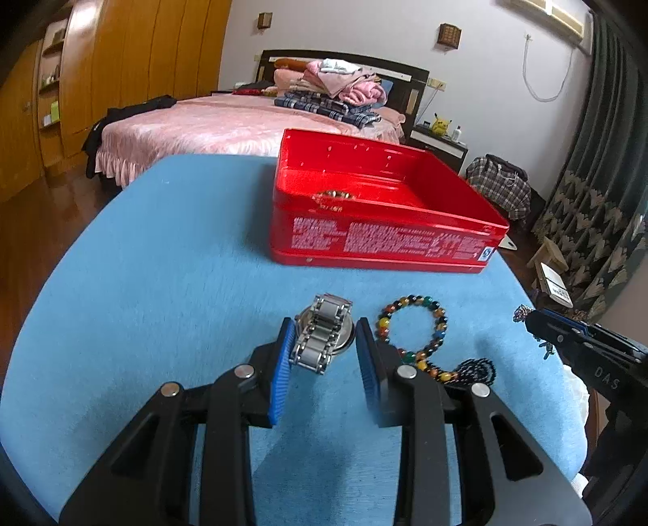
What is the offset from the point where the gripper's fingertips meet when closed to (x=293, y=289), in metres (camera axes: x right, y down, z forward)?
(-0.025, -0.016, 0.064)

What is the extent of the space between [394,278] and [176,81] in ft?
11.725

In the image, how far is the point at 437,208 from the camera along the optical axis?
0.350 metres

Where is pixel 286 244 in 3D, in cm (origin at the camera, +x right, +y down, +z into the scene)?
(-3.1, -1.7, 20.1)

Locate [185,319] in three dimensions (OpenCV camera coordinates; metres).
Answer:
(-0.100, 0.038, 0.154)

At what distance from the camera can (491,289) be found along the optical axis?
0.239m

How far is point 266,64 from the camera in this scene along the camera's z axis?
2197mm

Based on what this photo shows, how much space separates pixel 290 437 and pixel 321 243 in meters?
0.145

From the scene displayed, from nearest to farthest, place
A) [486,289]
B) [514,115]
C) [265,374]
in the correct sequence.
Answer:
[265,374], [486,289], [514,115]

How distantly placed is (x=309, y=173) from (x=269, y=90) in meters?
2.208

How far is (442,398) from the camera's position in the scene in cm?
6.4

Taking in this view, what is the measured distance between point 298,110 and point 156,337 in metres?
1.441

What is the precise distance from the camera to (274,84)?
6.588 ft

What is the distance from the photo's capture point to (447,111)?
176.7 centimetres

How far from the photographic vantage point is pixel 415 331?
18.3 cm

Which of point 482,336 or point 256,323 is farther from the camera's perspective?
point 482,336

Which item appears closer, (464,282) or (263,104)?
(464,282)

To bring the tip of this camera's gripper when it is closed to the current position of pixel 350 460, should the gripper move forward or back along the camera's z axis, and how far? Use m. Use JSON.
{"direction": "back", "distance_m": 0.024}

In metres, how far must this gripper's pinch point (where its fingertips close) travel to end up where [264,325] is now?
0.055

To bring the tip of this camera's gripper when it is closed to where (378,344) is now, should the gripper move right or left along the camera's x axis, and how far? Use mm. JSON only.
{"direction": "right", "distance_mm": 21}

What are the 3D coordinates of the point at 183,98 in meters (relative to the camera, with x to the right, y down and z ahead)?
(-1.880, -2.206, 2.336)

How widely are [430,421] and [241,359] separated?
12.4 centimetres

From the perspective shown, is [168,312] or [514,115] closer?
[168,312]

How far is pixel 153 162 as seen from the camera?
674 mm

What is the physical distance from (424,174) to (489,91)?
7.147ft

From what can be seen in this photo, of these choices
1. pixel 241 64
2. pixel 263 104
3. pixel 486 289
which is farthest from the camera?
pixel 241 64

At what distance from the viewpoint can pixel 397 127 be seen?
1.799 metres
